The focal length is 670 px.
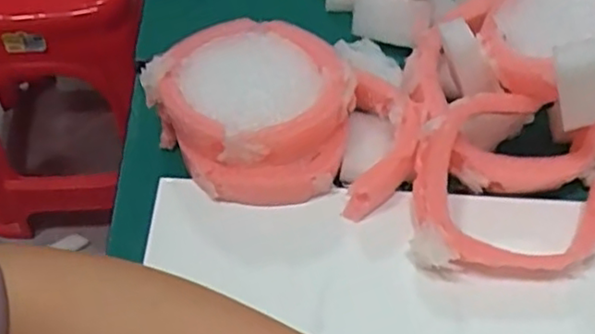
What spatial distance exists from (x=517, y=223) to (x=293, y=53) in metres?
0.165

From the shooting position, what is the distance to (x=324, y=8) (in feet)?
1.635

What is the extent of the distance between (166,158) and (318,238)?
11.5cm

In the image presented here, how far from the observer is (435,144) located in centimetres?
35.8

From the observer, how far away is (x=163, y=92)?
1.231 feet

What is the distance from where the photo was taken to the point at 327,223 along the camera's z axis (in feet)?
1.238

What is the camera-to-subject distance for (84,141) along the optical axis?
4.593 feet

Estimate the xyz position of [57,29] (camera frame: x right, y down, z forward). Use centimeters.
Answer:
(-32.1, -18.4, 88.9)

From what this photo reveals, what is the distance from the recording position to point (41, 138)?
4.584 feet

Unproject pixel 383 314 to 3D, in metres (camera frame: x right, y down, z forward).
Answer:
(0.045, 0.077, 0.350)

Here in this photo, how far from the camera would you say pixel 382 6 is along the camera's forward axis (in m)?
0.455

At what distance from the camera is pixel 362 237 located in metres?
0.375

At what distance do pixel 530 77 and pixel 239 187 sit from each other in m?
0.166

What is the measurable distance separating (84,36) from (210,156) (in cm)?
61.1

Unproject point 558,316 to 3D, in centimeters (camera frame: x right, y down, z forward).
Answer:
(13.5, 7.8, 34.9)

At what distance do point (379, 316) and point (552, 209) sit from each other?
12.7 cm

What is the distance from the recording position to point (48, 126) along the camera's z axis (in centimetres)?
138.6

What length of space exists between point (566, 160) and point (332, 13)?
20.2 cm
